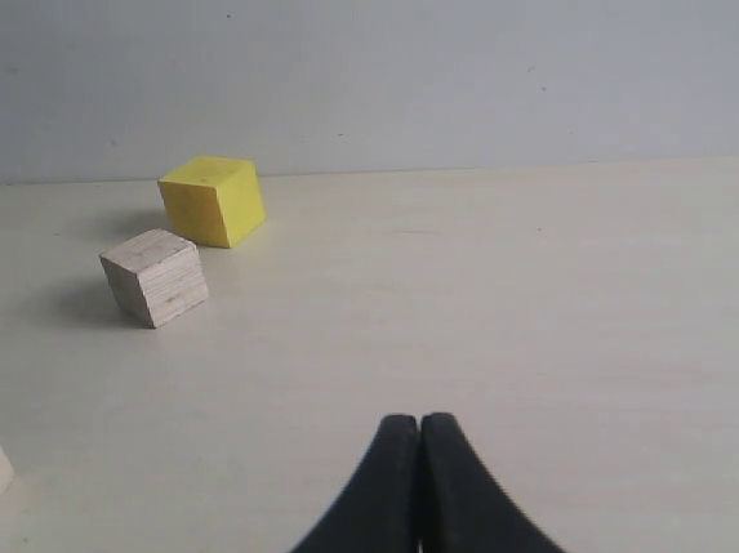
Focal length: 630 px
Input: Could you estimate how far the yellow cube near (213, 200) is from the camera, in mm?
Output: About 545 millimetres from the camera.
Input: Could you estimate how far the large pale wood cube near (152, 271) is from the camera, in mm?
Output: About 456 millimetres from the camera.
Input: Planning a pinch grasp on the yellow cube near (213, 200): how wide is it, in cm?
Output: Maybe 8 centimetres.
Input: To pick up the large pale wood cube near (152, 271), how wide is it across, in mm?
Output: Somewhere near 70 millimetres.
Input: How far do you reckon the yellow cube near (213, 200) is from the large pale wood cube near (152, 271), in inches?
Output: They're about 4 inches apart.
